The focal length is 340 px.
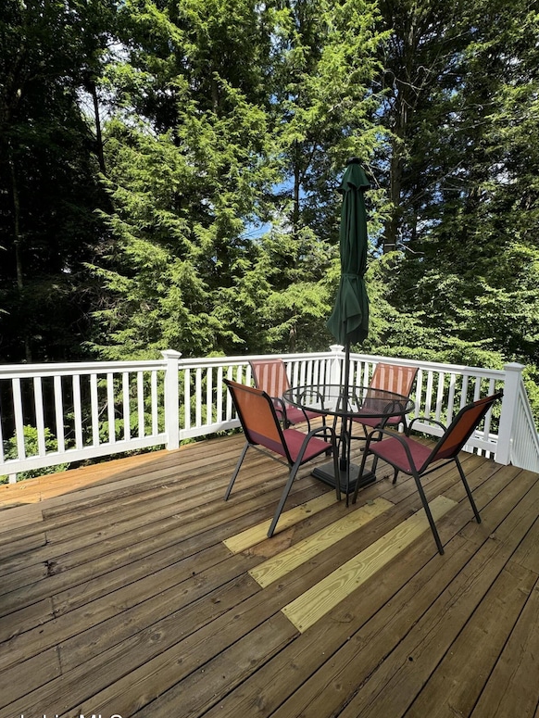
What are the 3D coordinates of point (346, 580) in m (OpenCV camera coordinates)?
(0.40, 1.15, 1.75)

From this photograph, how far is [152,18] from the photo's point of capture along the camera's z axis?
6821mm

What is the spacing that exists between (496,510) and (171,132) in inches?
325

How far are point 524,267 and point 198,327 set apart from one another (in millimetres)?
7095

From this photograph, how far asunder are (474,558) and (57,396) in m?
3.18

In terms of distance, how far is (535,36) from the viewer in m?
7.28

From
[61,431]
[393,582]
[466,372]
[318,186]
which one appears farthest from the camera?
[318,186]

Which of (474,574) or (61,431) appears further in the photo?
(61,431)

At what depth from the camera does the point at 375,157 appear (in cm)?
898

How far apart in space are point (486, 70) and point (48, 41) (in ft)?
31.2

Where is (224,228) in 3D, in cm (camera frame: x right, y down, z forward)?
(-92, -270, 717)

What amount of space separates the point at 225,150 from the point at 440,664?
802 cm

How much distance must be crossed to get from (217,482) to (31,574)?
1319 mm

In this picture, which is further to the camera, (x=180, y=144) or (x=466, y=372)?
(x=180, y=144)

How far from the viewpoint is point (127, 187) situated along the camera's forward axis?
27.0 ft

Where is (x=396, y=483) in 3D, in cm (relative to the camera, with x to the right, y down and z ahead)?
(108, 105, 286)

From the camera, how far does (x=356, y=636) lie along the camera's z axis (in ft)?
4.75

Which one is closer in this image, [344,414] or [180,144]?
[344,414]

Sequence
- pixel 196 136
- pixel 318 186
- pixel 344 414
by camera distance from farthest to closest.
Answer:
pixel 318 186 → pixel 196 136 → pixel 344 414

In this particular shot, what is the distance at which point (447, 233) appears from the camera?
835 centimetres

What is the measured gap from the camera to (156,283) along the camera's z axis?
7.05 m

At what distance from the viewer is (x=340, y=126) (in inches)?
297

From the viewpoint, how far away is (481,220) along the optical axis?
313 inches
